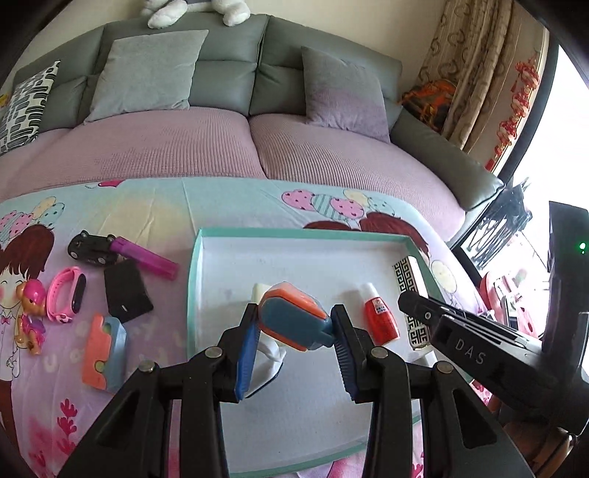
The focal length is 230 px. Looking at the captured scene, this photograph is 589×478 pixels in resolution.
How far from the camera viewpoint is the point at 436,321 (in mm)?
121

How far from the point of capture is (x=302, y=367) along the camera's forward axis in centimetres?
18.5

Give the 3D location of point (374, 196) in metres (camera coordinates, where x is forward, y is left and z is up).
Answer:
(0.437, -0.167, 0.117)

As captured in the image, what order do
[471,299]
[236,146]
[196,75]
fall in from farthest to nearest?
[196,75] > [236,146] > [471,299]

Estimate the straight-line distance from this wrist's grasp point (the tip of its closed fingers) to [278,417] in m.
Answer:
0.104

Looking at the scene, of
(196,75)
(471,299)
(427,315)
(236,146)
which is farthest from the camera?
(196,75)

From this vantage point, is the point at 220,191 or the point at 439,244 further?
the point at 439,244

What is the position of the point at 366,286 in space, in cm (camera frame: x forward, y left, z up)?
(24.6, -8.2, -3.7)

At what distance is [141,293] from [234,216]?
163 mm

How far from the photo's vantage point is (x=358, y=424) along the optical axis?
0.158 m

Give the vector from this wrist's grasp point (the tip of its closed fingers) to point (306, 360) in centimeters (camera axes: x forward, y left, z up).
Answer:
(5.9, -1.2, -6.2)

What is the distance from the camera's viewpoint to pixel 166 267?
0.680ft

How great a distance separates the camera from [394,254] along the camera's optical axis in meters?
0.318

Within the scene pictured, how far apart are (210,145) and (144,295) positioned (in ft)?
1.317

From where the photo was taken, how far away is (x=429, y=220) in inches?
24.74

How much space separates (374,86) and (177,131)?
32.68 inches

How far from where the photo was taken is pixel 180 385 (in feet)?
0.207

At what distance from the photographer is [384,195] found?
461 millimetres

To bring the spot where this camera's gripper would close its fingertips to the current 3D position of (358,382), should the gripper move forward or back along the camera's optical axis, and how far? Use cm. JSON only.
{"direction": "back", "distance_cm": 6.3}

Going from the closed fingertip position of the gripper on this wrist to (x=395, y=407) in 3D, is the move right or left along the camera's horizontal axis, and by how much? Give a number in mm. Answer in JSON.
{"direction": "right", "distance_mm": 30}

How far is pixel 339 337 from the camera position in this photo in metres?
0.097

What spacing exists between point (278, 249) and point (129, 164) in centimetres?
35.4

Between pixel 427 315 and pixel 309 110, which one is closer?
pixel 427 315

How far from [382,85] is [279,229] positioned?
3.743 ft

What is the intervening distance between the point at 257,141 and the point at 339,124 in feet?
1.115

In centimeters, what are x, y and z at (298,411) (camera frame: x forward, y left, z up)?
(15.7, -0.4, -13.4)

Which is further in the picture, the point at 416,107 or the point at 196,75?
the point at 416,107
